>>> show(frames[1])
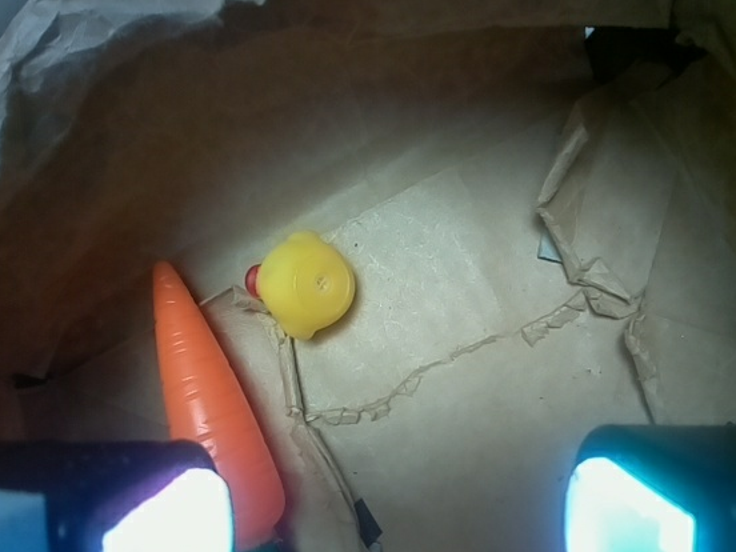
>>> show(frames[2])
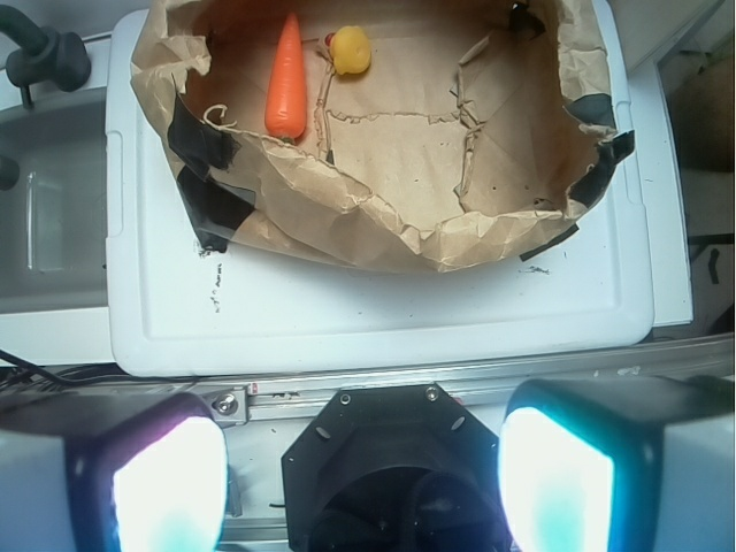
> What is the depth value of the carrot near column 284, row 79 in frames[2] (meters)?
0.262 m
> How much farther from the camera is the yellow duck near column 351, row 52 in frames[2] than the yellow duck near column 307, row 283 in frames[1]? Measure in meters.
0.127 m
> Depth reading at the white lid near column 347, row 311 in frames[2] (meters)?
0.281 m
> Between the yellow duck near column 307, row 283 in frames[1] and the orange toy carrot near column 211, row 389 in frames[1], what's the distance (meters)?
0.045 m
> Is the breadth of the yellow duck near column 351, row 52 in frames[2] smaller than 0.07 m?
yes
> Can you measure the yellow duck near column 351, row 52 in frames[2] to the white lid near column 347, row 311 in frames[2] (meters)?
0.189 m
